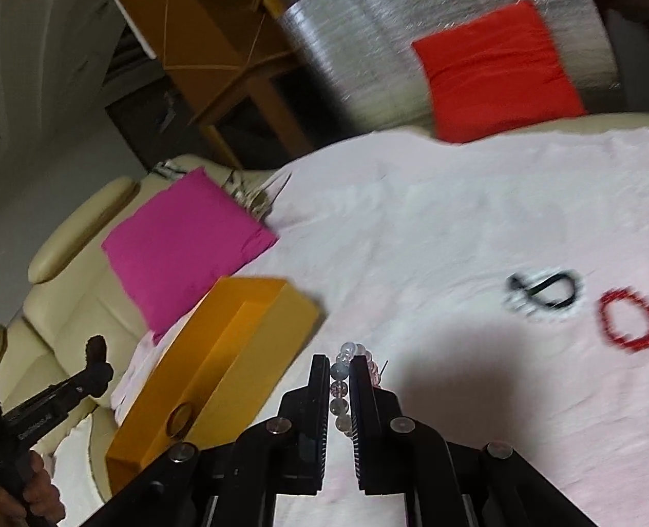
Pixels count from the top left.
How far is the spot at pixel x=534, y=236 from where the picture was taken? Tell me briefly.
The spot at pixel x=534, y=236 appears at a camera distance of 10.7 inches.
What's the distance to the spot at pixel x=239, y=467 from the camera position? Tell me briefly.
The camera is separated from the spot at pixel x=239, y=467 by 2.3 inches.
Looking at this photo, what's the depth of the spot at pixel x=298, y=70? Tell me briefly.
The spot at pixel x=298, y=70 sits 40.3 inches from the camera.
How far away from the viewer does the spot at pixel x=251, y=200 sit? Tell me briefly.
The camera sees the spot at pixel x=251, y=200 at a depth of 31.1 inches.
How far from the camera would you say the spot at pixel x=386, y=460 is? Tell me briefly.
The estimated depth of the spot at pixel x=386, y=460 from the camera is 2.7 inches.
